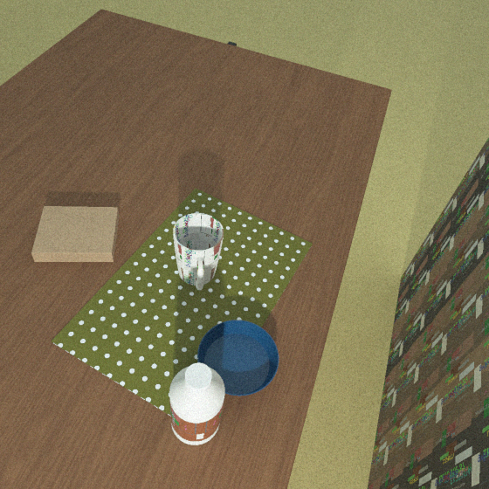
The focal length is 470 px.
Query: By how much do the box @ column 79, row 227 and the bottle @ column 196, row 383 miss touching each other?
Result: About 26.6cm
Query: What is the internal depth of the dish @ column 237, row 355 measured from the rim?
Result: About 2.2cm
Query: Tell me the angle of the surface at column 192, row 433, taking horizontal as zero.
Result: About 90°
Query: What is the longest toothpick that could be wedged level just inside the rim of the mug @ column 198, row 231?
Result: About 7.2cm
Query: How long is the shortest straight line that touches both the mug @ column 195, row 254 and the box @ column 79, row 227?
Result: About 10.7cm
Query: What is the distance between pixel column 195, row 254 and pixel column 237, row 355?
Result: About 16.2cm
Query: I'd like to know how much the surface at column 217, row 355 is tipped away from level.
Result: About 0°
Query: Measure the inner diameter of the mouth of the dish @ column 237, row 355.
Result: About 11.3cm
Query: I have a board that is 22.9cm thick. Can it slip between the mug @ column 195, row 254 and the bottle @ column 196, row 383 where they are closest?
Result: Nope
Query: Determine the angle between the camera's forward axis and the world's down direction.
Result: About 40°
